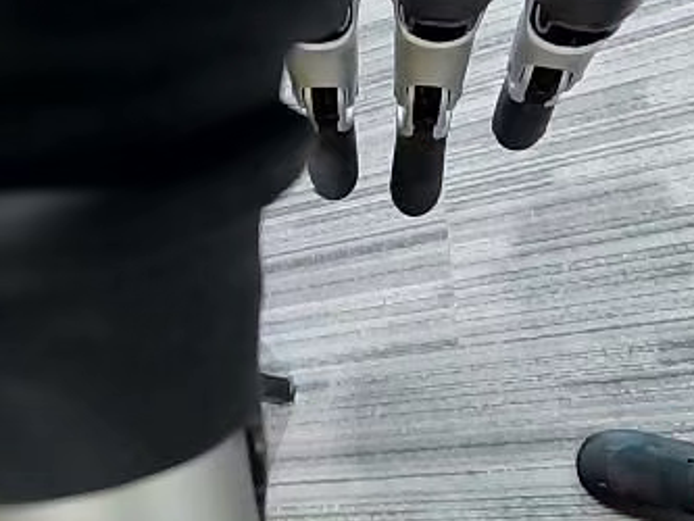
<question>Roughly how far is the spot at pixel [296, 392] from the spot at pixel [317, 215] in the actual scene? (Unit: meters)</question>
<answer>0.202</answer>
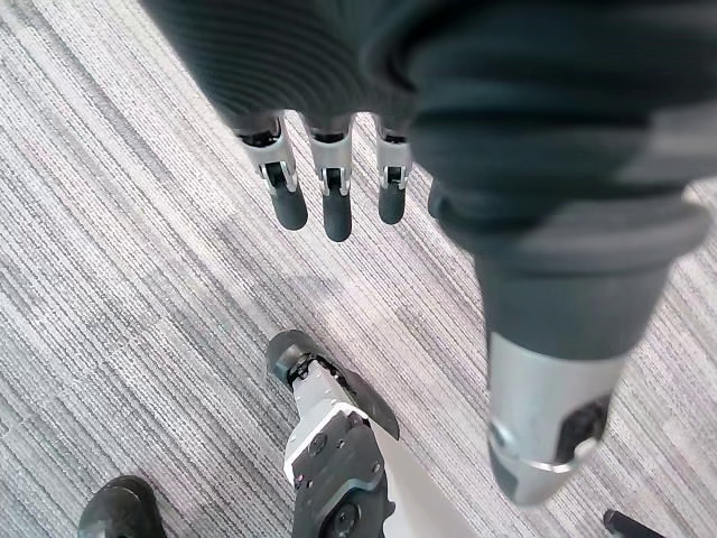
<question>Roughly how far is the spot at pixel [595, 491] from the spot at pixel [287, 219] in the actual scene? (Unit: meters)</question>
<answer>0.549</answer>
